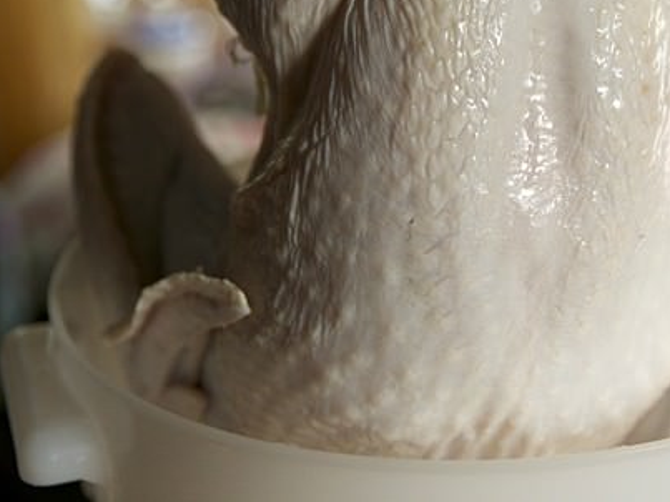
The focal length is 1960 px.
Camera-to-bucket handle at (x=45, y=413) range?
0.812 meters
